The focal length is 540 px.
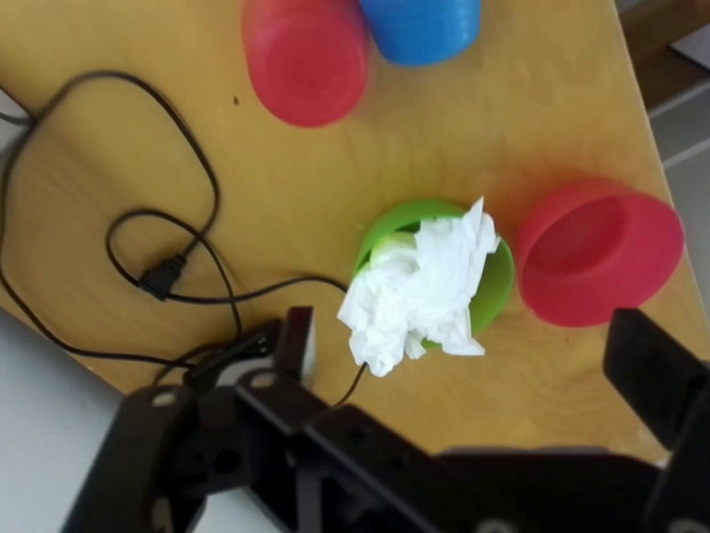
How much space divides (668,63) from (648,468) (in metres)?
1.291

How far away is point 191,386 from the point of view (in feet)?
1.463

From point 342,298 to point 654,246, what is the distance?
0.789ft

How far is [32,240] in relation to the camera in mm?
391

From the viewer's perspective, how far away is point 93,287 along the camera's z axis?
419 millimetres

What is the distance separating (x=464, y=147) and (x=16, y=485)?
1.348 ft

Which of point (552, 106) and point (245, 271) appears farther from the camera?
point (245, 271)

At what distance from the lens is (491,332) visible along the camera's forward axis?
48.1cm

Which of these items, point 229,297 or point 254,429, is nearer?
point 254,429

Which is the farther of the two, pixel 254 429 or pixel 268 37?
pixel 268 37

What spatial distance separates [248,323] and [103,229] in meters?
0.134

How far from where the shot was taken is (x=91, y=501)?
0.268ft

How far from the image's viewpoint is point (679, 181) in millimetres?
1036

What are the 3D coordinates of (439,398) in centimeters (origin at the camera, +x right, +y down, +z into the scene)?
(8.2, 12.8, 52.7)

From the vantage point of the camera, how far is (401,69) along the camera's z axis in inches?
13.47

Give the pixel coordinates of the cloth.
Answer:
[421, 284]

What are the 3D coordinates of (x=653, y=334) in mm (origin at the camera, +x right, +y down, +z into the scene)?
(75, 17, 137)

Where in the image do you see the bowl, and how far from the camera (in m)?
(497, 289), 0.398 m

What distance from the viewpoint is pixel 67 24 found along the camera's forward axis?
311 mm

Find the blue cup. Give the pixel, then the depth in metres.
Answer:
(424, 29), 0.261 metres
